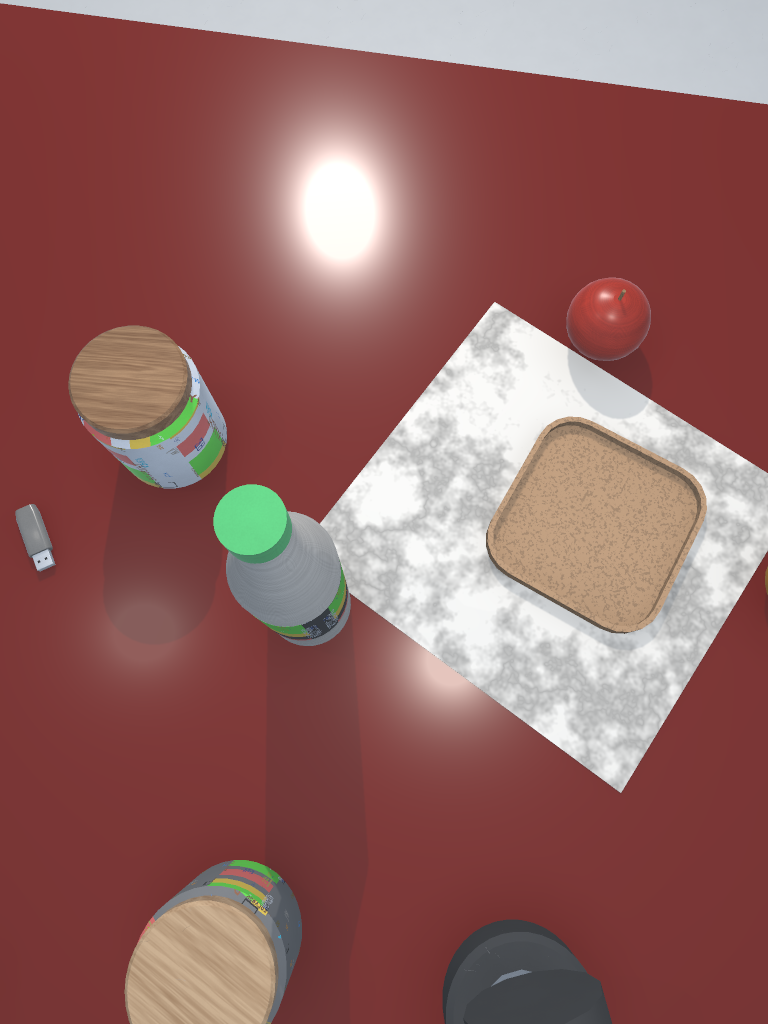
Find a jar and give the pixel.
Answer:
(217, 950)

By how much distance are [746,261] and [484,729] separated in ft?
1.43

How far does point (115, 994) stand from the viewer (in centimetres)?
44.8

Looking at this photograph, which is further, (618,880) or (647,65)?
(647,65)

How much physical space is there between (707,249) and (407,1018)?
0.61m

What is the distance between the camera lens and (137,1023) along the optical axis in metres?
0.36

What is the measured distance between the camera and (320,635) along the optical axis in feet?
1.52

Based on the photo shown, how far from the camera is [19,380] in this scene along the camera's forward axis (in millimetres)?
564

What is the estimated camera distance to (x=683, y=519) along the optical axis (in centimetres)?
52.7

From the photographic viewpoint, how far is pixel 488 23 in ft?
5.60

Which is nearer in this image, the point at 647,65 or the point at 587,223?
the point at 587,223

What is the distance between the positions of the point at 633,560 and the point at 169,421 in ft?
1.10

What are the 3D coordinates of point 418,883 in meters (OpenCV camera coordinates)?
(0.022, 0.242, 0.465)

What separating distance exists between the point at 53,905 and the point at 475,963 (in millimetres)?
271

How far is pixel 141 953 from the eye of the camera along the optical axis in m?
0.37

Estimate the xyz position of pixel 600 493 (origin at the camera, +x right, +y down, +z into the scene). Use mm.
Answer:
(161, -14, 533)

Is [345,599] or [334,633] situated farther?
[334,633]

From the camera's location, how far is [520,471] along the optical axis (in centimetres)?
53.0
